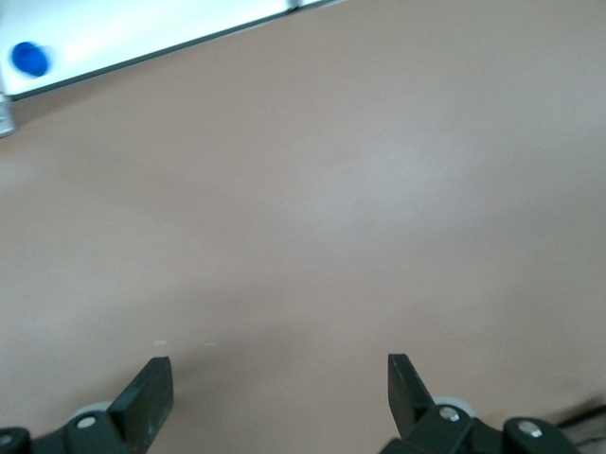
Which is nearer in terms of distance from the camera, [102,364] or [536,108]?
[102,364]

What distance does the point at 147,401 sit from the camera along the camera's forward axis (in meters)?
0.12

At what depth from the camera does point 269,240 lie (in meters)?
0.49

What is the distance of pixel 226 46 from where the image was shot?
0.49m

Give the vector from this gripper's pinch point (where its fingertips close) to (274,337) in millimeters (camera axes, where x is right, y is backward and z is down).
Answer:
(-31, -323, 85)

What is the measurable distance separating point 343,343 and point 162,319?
0.24m

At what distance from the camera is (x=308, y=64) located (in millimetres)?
501

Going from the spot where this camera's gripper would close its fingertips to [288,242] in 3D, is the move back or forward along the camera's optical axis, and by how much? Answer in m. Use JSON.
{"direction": "forward", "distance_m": 0.329}

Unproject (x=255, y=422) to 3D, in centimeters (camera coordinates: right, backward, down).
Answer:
(-6.6, -48.0, 25.6)

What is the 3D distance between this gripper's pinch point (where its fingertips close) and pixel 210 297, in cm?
34.2

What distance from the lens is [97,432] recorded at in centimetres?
9.9

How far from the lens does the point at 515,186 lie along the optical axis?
515 millimetres

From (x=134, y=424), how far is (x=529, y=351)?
54.2 centimetres

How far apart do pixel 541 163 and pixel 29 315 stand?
0.73 m

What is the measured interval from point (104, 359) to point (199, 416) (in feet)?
0.48

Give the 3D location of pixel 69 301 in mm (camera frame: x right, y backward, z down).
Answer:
(-311, -478, 96)

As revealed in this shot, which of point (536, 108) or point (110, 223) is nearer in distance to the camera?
point (110, 223)

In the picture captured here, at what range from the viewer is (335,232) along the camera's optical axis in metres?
0.50

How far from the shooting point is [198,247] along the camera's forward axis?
48.6cm

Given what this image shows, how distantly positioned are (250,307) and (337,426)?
19.5 cm

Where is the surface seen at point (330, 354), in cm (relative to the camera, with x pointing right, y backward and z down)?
(3.4, -48.9, 16.8)

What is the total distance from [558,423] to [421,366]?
206 millimetres

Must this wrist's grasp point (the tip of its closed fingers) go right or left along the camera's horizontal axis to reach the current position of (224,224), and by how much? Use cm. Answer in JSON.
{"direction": "left", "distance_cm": 9.7}

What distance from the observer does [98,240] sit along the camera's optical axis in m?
0.48
